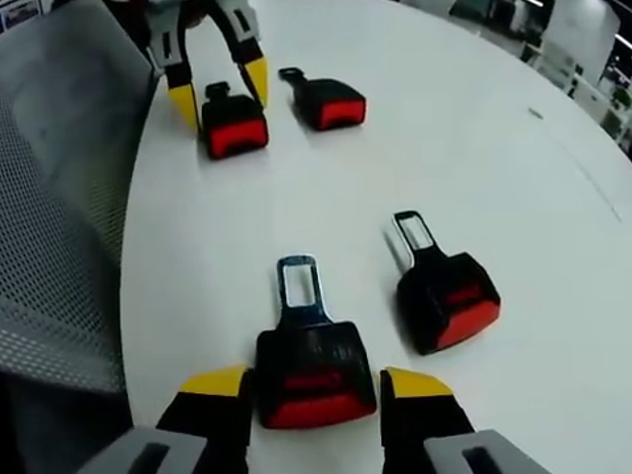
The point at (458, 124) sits 28.4 centimetres from the camera.
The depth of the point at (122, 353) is 12.3 centimetres.
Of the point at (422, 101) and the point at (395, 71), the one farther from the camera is the point at (395, 71).
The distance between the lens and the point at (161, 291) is 14.7 centimetres.
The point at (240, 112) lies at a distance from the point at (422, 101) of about 23.7 centimetres.
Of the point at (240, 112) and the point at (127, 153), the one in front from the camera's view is the point at (240, 112).
